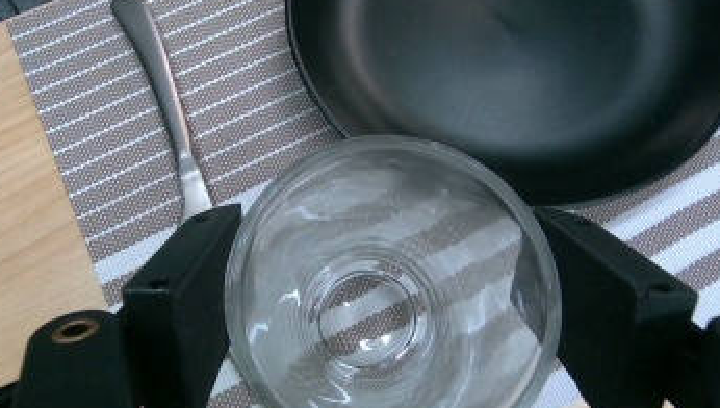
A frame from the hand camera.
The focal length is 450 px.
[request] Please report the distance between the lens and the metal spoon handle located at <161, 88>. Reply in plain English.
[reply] From where the picture was taken, the metal spoon handle located at <161, 88> is about 226 millimeters away.
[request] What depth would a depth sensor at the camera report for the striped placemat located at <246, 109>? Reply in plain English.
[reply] The striped placemat located at <246, 109> appears at a camera distance of 226 millimeters.
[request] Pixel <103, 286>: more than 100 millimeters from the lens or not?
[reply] Yes.
